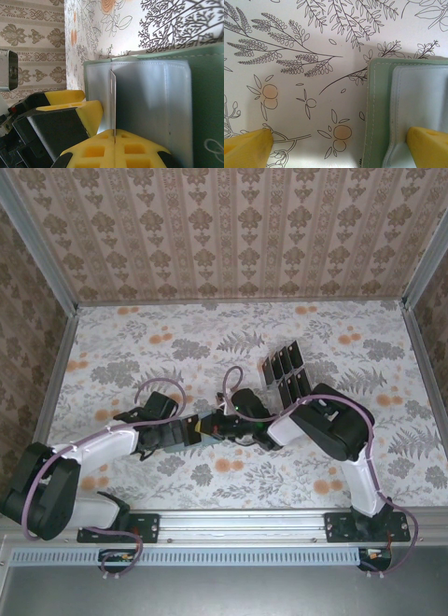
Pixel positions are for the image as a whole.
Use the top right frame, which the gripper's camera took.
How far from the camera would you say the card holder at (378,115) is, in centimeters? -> Approx. 8.9cm.
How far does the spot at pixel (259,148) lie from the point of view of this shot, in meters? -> Approx. 0.080m.
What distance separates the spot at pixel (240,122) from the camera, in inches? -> Approx. 3.8in.
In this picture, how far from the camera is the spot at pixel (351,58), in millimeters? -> Approx. 93mm.
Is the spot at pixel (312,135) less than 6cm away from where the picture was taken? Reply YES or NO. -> NO.
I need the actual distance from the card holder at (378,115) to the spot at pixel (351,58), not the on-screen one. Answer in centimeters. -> Approx. 4.2cm.
